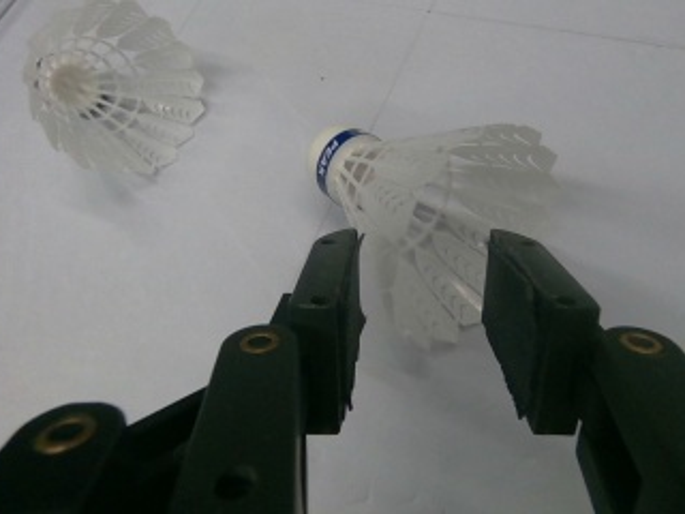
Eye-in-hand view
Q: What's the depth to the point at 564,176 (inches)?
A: 5.9 inches
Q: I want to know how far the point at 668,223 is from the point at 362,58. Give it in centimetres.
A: 13.2 centimetres
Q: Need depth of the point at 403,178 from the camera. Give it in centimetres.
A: 12.6 centimetres
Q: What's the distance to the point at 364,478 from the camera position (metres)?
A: 0.135 metres
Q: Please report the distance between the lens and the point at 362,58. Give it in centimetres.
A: 19.4 centimetres
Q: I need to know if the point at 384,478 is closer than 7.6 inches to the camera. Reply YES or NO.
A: YES
